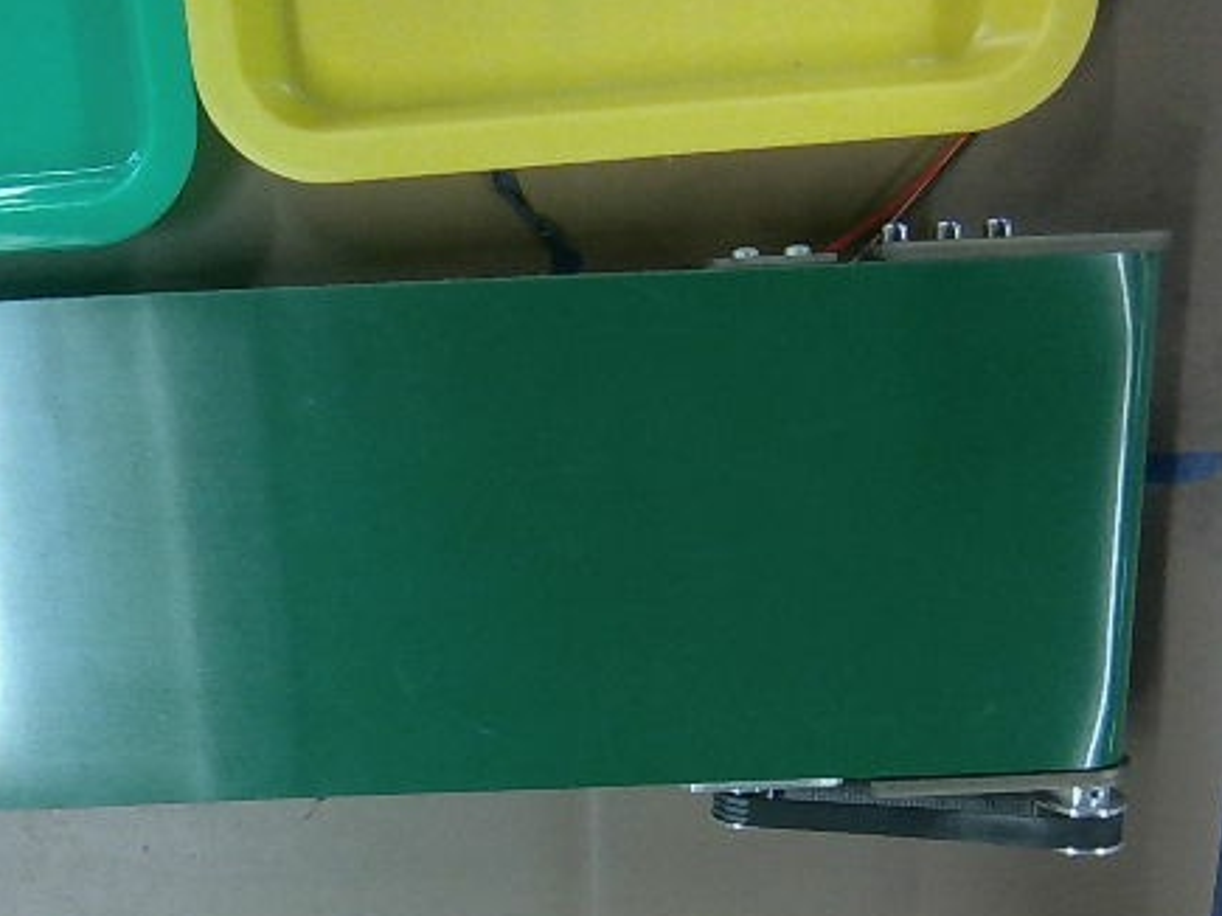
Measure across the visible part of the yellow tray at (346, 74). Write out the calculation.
Real size ≈ 25.3 cm
Opposite edges: (198, 74), (1066, 74)
Size in the image = 1066 - 198 = 868 px
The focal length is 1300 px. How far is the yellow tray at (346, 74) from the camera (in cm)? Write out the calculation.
Depth = focal length × real size / size in the image = 1300 × 25.3 / 868 = 37.9 cm
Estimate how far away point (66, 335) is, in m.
0.36
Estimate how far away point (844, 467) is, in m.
0.37
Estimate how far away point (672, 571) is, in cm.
37.3
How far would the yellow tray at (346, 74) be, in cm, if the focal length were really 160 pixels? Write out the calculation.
Depth = focal length × real size / size in the image = 160 × 25.3 / 868 = 4.7 cm
